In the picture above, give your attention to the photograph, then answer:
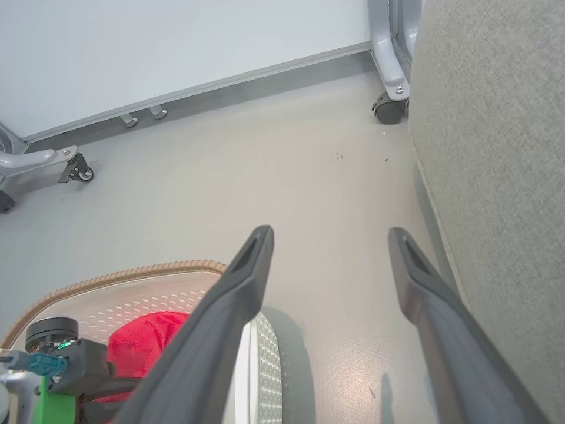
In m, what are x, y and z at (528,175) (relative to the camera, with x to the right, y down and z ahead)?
(0.125, -0.019, 0.131)

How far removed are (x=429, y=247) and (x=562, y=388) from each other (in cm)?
28.9

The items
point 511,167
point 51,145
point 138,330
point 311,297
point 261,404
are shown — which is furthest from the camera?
point 51,145

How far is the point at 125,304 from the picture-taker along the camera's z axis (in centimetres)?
36.9

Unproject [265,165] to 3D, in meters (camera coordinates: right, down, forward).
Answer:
(-0.034, -0.095, 0.594)

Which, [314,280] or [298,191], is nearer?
[314,280]

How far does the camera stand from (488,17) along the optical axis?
0.165 meters

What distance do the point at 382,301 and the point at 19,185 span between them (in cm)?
99.2

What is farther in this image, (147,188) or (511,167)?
(147,188)

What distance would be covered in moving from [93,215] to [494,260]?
74.3 centimetres

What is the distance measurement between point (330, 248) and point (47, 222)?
66.8 centimetres

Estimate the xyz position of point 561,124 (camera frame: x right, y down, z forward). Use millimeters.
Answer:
(126, -40, 112)

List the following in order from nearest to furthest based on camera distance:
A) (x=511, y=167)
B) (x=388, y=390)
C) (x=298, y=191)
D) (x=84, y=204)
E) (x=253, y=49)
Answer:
(x=511, y=167) → (x=388, y=390) → (x=298, y=191) → (x=253, y=49) → (x=84, y=204)

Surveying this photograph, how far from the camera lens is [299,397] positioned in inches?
13.70

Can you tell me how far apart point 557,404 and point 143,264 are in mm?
574

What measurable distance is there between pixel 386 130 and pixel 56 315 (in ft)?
1.882

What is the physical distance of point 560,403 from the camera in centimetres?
11.9

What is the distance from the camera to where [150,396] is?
0.188ft

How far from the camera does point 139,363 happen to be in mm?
336

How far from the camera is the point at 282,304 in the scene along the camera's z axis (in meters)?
0.422

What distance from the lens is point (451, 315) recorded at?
0.067 meters

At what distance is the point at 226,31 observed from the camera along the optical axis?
1.978 feet

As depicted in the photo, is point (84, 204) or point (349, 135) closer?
point (349, 135)
